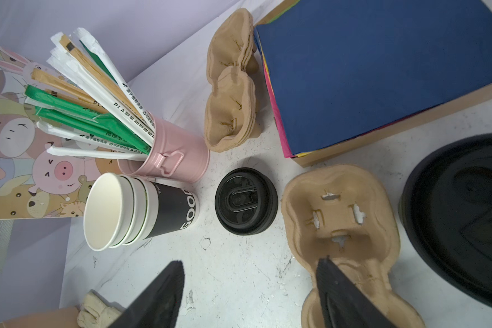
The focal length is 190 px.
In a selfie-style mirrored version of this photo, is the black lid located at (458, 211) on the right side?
No.

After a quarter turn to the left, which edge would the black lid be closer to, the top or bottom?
Top.

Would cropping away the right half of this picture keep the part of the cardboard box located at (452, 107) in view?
No.

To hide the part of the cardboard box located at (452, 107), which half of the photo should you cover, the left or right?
Right.

